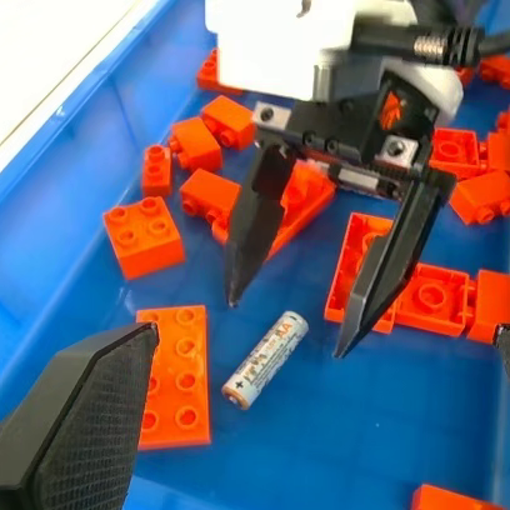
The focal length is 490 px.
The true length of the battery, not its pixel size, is 2 inches.
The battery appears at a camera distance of 8 inches.
